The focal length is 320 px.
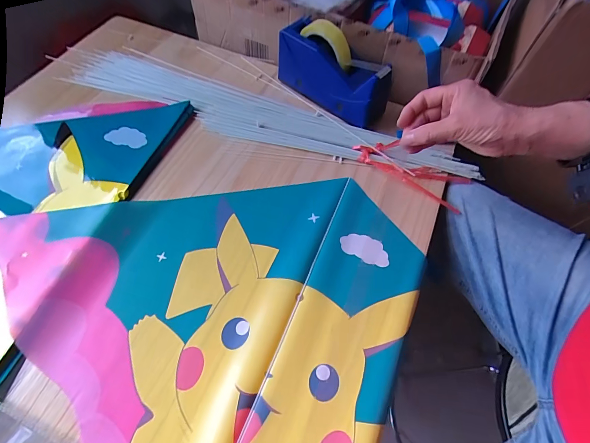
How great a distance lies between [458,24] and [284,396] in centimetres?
66.7

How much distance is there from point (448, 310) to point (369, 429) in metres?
0.675

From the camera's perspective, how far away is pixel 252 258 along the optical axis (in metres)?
0.434

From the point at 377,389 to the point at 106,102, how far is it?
2.164ft

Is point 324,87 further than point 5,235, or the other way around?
point 324,87

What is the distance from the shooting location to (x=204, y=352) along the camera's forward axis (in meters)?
0.374

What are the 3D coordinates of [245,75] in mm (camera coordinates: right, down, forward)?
(-103, -301, 654)

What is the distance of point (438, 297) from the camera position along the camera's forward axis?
0.906 m

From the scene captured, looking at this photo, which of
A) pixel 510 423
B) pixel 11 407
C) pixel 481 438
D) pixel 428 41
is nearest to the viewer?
pixel 11 407

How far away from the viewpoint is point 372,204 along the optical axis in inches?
18.75

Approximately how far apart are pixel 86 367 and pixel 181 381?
113 mm

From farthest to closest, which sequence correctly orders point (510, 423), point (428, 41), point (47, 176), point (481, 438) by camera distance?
1. point (481, 438)
2. point (428, 41)
3. point (47, 176)
4. point (510, 423)

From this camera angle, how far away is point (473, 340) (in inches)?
35.11

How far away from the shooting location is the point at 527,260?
0.424 metres

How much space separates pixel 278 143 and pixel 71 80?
1.443ft

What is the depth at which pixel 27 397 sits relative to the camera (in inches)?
13.61

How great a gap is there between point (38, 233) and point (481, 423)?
1012 millimetres

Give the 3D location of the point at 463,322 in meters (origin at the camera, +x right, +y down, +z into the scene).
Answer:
(0.480, 0.287, 0.899)

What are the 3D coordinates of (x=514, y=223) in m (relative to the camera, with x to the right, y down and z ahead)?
(0.314, 0.003, 0.452)

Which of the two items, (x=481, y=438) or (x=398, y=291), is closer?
(x=398, y=291)

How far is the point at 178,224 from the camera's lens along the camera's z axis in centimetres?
45.6

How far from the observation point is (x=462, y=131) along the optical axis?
32.6 cm
